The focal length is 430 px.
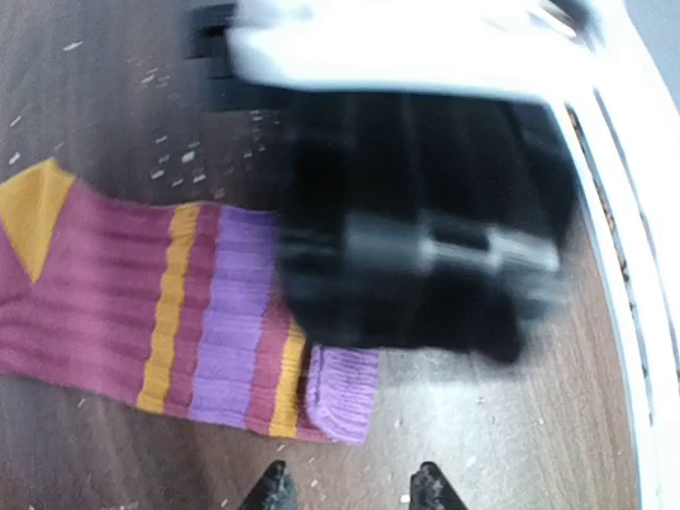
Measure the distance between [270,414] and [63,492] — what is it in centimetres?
9.8

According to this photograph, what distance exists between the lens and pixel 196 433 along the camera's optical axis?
0.15m

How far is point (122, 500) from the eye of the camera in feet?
0.45

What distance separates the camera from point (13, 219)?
0.483 feet

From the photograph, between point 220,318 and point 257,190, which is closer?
point 220,318

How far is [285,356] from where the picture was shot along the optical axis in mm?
150

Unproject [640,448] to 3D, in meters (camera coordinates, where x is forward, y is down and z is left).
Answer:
(0.171, 0.102, -0.159)

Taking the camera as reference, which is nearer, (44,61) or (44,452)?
(44,452)

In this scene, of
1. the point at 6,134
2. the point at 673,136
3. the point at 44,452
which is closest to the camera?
the point at 44,452

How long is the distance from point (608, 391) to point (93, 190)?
0.26 m

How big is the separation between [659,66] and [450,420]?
0.30 metres

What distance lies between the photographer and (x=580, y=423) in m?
0.17

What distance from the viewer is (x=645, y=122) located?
0.22 meters

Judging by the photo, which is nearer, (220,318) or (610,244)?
(220,318)

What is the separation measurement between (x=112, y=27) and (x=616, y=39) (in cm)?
32.3

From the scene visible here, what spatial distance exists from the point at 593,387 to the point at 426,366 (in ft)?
0.30

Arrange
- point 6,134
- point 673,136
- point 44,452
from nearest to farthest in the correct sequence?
point 44,452 → point 6,134 → point 673,136

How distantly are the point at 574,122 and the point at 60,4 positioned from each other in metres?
0.30

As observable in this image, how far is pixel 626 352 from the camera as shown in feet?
0.60

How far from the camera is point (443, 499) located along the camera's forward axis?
0.07 metres

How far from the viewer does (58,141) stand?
6.50 inches

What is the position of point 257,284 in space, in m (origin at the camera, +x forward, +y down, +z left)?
(0.155, 0.011, 0.030)

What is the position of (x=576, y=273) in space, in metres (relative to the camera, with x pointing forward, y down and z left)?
(0.187, 0.009, -0.116)
